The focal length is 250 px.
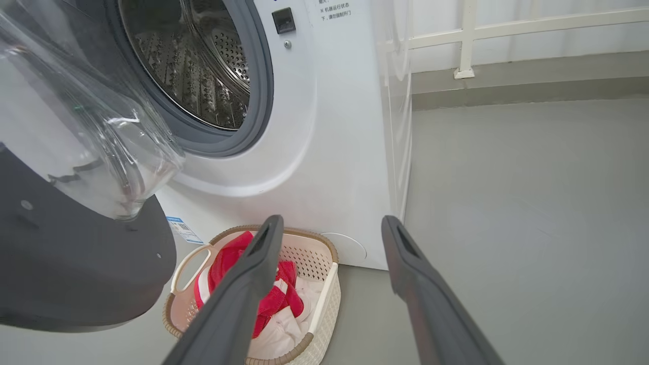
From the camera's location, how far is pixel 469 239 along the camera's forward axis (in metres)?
0.545

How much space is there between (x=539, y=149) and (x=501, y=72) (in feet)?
1.570

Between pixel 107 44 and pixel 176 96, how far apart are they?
143mm

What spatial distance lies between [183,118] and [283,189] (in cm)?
26.6

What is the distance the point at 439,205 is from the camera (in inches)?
25.28

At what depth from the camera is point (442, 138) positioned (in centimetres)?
86.5

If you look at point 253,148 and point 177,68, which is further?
point 177,68

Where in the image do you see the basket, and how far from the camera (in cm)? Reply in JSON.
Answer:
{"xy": [324, 289], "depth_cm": 36.4}

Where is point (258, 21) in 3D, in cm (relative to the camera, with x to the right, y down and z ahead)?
(-7.6, -18.5, 28.4)

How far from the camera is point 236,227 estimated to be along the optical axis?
1.782 ft

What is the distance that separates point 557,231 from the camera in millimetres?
505

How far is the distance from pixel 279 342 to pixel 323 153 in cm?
33.5

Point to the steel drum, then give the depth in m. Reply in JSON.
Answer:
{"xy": [203, 66], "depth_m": 0.639}

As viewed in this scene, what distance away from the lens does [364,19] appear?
236 millimetres

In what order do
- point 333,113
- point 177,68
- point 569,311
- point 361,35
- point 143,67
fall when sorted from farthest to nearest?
point 177,68
point 143,67
point 569,311
point 333,113
point 361,35

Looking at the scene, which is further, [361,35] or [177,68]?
[177,68]

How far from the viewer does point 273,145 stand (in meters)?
0.402

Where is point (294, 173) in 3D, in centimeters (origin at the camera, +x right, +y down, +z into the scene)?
(-4.7, -1.2, 40.1)

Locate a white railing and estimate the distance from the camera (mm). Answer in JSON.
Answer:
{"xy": [466, 41], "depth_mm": 954}

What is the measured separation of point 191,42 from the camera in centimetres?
62.1
